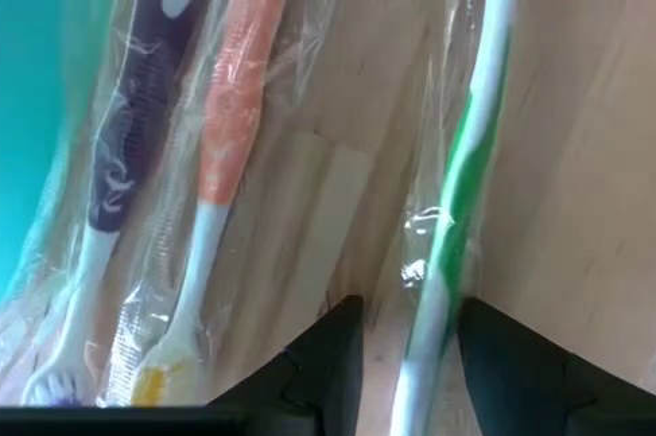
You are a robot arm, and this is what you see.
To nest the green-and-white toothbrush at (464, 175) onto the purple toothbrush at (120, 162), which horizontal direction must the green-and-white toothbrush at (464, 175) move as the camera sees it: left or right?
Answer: Left.
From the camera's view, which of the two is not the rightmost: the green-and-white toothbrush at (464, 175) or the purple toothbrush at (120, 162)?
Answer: The purple toothbrush.
